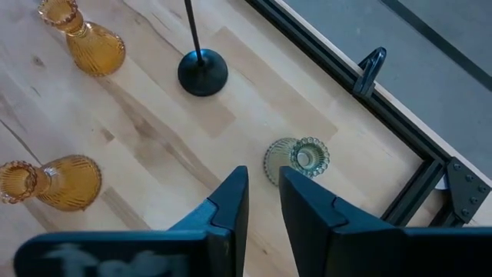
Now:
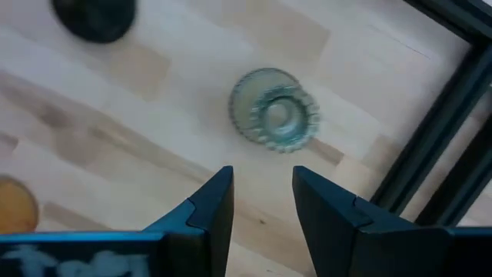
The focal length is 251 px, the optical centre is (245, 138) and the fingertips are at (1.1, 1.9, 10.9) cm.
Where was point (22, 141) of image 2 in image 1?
[116, 139]
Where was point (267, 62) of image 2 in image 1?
[295, 135]
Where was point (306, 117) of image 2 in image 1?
[322, 158]
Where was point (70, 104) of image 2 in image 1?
[160, 125]
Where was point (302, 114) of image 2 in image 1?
[320, 156]
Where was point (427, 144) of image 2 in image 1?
[394, 216]
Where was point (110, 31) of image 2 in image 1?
[204, 90]
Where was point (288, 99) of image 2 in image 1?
[314, 147]
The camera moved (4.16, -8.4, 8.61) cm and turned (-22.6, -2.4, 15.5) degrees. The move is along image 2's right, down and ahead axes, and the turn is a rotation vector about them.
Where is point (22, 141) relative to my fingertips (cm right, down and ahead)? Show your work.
Match in image 1: (116, 139)
Lens distortion: small
Corrected for the turn = (116, 139) rotated by (22.6, 2.4, -15.5) degrees = (114, 73)
Shift in x = 114 − 22 = 92 px
Pixels from centre = 114 − 245 = -131 px
Depth = (focal length × move right − pixels from centre × move ahead) / shift = (251 × 4.16 − (-131) × 8.61) / 92 = (1044.16 − (-1127.91)) / 92 = 2172.07 / 92 = 23.6 cm
Right of the camera ≈ -21.2 cm
Down from the camera ≈ 0.3 cm
From the fingertips = (right, down, depth) − fingertips = (-21.2, 0.3, 23.6) − (1.1, 1.9, 10.9) = (-22.3, -1.6, 12.7) cm
Would closing now pinch that exact spot? no
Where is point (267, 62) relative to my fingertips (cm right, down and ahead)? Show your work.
Match in image 1: (295, 135)
Lens distortion: small
Corrected for the turn = (295, 135) rotated by (22.6, 2.4, -15.5) degrees = (294, 14)
Shift in y = 14 − 62 = -48 px
Pixels from centre = 14 − 138 = -124 px
Depth = (focal length × move down − pixels from centre × move ahead) / shift = (251 × (-8.4) − (-124) × 8.61) / (-48) = (-2108.4 − (-1067.64)) / (-48) = -1040.76 / (-48) = 21.7 cm
Right of the camera = (x − centre x) × depth / focal length = (267 − 245) × 21.7 / 251 = 1.9 cm
Down from the camera = (y − centre y) × depth / focal length = (62 − 138) × 21.7 / 251 = -6.6 cm
From the fingertips = (right, down, depth) − fingertips = (1.9, -6.6, 21.7) − (1.1, 1.9, 10.9) = (0.8, -8.5, 10.8) cm
Would closing now pinch that exact spot? no
